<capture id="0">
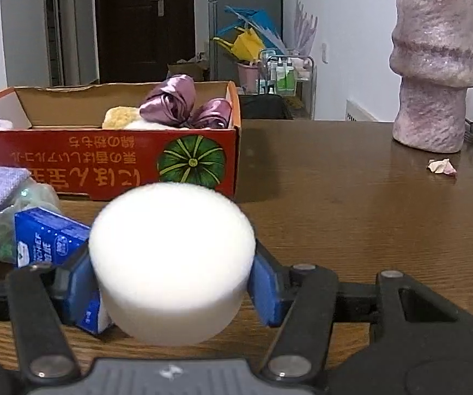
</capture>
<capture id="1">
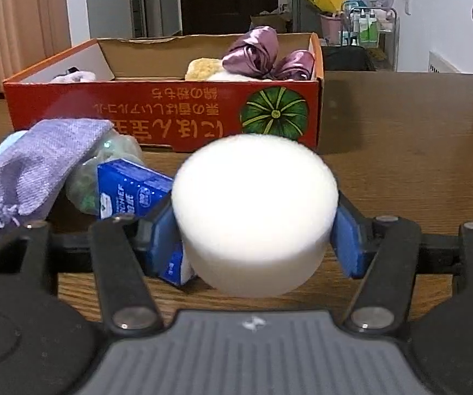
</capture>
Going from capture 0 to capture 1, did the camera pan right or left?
Left
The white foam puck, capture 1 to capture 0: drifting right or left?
Left
